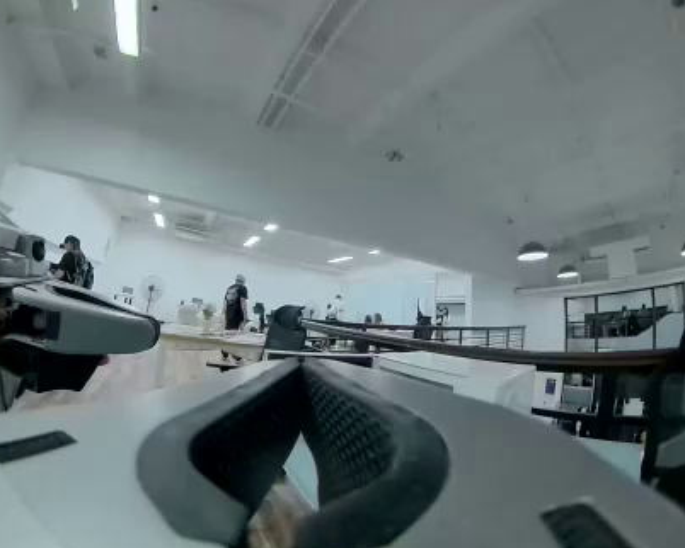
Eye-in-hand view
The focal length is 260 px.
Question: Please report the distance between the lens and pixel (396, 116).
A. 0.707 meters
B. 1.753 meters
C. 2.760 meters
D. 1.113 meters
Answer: C

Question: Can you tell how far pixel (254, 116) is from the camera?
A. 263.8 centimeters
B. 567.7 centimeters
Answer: A

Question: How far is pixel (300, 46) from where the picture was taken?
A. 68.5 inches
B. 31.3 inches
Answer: A

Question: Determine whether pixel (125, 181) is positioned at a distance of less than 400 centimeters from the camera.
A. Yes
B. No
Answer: A

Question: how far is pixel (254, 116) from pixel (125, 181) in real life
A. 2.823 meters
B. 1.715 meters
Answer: B

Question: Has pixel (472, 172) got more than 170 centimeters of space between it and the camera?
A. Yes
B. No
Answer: A

